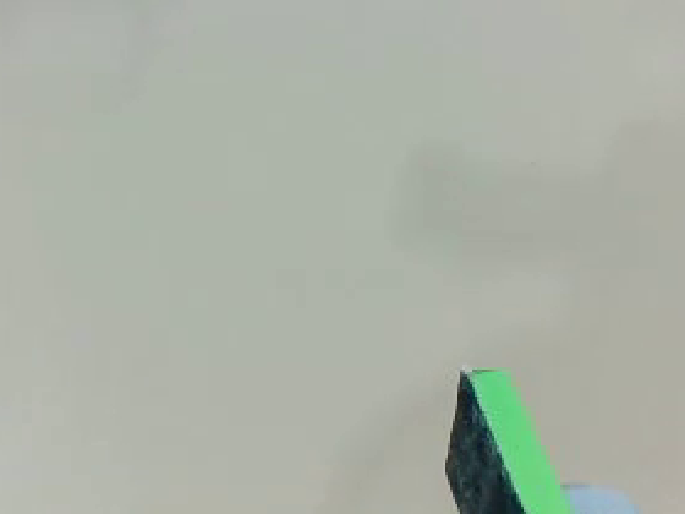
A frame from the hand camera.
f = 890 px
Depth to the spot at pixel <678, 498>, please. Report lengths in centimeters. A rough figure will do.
It's roughly 41 centimeters from the lens.
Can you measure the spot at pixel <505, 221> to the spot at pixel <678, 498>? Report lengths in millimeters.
Looks like 165 millimeters.
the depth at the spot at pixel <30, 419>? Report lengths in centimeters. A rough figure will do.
Somewhere near 39 centimeters.
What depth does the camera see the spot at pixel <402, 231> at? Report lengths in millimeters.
405 millimeters, roughly.
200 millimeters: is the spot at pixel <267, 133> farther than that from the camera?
yes
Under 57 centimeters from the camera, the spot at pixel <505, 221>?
yes
